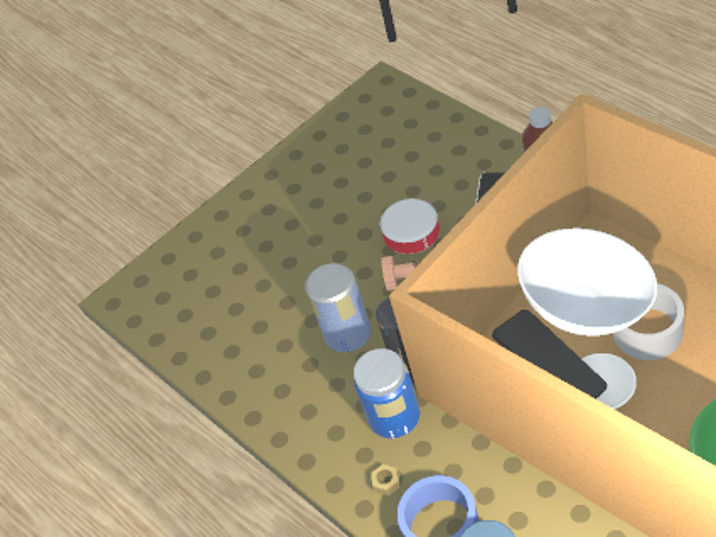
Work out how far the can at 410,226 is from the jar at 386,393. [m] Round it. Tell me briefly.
approx 0.3 metres

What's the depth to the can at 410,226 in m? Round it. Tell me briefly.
1.6 metres or so.

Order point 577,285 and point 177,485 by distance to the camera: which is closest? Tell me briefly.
Point 577,285, I think.

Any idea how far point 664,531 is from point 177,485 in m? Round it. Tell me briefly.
Roughly 1.5 metres.

